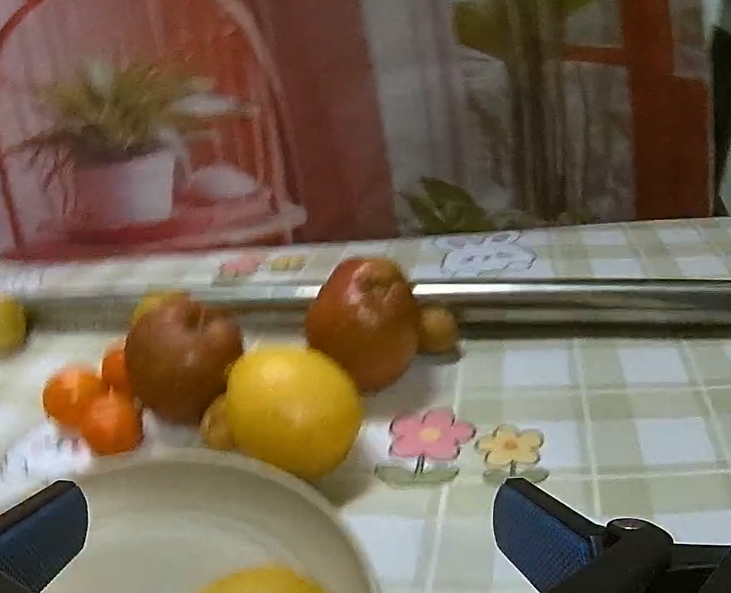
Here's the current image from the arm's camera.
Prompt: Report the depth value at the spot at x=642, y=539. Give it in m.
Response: Close to 0.088 meters.

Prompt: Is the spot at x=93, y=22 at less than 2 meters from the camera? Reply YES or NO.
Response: YES

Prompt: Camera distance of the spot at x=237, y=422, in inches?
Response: Close to 10.9 inches.

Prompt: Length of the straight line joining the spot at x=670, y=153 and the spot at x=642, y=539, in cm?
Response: Looks like 72.2 centimeters.

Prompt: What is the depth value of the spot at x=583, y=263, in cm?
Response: 45.9 centimeters.

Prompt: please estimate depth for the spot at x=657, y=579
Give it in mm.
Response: I'd estimate 80 millimeters.

